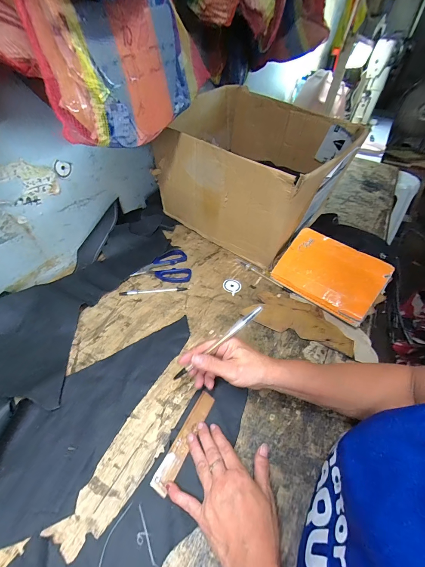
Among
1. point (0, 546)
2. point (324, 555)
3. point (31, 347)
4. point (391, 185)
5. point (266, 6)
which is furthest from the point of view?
point (391, 185)

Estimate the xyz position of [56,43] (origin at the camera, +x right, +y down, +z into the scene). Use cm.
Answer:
(-16.6, -25.6, 27.4)

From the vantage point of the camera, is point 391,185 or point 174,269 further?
point 391,185

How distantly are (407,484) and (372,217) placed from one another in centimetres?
79.1

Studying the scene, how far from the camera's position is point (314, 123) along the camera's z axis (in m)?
0.612

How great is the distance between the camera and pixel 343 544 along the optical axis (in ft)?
0.758

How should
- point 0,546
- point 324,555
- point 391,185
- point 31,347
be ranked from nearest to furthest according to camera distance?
point 324,555
point 0,546
point 31,347
point 391,185

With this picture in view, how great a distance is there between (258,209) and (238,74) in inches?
19.62

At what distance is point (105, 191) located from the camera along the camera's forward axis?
0.594 metres

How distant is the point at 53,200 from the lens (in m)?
0.495

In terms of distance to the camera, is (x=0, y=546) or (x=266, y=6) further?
(x=266, y=6)

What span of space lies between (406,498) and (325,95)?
1.495 meters

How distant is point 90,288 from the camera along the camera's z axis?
1.676 ft

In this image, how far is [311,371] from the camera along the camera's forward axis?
13.52 inches

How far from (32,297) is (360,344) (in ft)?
2.016

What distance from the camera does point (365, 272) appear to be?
50.6cm

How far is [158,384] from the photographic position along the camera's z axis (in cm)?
40.5

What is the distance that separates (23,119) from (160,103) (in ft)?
0.692

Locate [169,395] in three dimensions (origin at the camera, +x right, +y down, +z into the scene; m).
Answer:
(-0.065, 0.172, 0.392)

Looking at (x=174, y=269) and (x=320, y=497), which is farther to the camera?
(x=174, y=269)

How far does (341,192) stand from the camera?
2.973 feet

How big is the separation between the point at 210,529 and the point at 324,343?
326 millimetres

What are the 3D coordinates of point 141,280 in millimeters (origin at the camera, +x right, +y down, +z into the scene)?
(-154, -6, 556)
